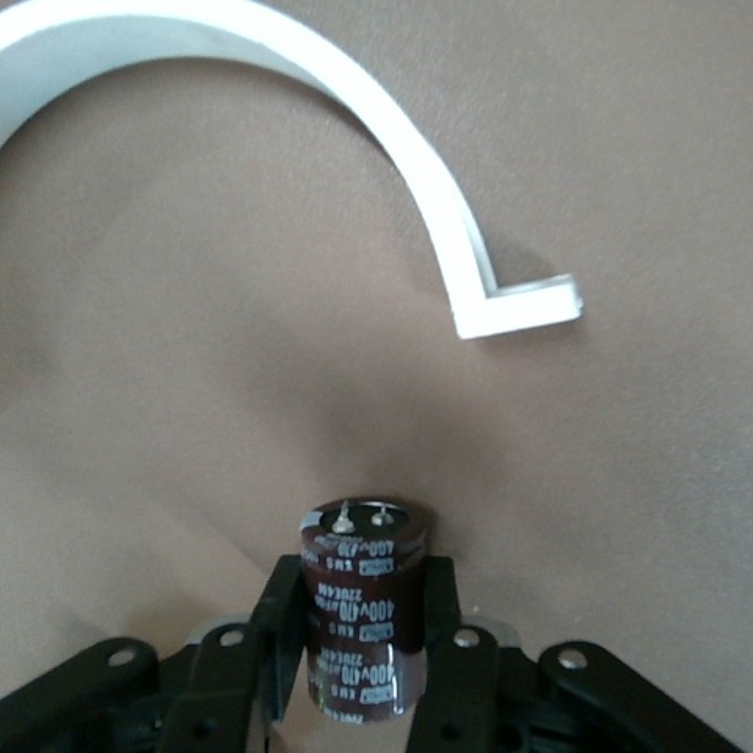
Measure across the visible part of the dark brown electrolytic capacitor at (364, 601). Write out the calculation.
Real span ~ 5.2 cm
Edges: (364, 498), (364, 722)
Span in pixels = 722 - 498 = 224 px
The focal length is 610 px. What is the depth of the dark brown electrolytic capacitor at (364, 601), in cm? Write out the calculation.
Distance from the camera = focal length * real span / span in pixels = 610 * 5.2 / 224 = 14.2 cm
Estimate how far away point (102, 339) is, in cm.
16.7
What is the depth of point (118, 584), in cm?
18.1
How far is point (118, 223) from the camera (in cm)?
16.1
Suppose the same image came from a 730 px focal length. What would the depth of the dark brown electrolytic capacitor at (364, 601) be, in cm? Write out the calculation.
Distance from the camera = focal length * real span / span in pixels = 730 * 5.2 / 224 = 16.9 cm
